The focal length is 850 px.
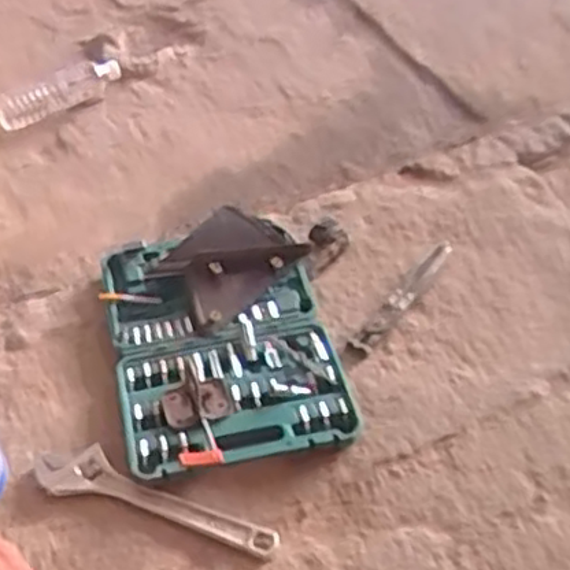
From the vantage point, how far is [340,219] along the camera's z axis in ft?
4.233

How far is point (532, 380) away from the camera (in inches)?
42.90

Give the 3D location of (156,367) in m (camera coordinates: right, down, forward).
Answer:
(-0.162, 0.105, 1.062)

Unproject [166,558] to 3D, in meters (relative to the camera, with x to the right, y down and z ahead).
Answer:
(-0.128, 0.297, 0.895)

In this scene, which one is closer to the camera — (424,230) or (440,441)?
(440,441)

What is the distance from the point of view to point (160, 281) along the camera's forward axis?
3.826 feet

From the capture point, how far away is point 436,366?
43.30 inches

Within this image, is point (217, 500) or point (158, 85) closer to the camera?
point (217, 500)

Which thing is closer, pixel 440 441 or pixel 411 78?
pixel 440 441

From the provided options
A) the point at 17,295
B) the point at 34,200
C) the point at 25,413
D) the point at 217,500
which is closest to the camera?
the point at 217,500

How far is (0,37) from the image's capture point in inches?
67.93

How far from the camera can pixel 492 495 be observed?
96.7 centimetres

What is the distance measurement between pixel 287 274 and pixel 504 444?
0.357 metres

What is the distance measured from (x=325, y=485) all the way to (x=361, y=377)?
0.176m

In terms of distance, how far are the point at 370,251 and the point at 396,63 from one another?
50.1 cm

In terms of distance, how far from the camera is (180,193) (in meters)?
1.367

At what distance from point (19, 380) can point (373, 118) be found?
2.629 ft

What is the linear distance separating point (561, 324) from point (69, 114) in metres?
0.904

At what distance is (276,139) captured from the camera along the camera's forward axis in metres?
1.483

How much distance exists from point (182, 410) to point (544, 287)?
0.539 m

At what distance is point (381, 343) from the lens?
112.0cm

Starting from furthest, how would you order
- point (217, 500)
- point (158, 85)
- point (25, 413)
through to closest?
1. point (158, 85)
2. point (25, 413)
3. point (217, 500)

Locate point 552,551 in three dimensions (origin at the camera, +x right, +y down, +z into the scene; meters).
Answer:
(0.290, 0.290, 0.927)
